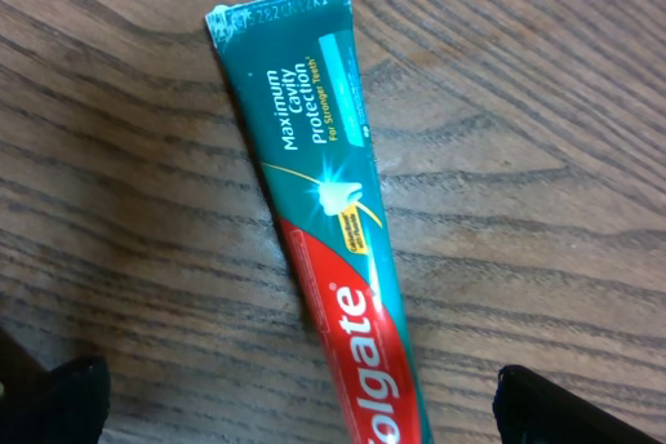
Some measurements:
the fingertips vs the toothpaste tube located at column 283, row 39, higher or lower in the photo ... Lower.
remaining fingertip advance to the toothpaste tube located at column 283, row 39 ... 3.7 cm.
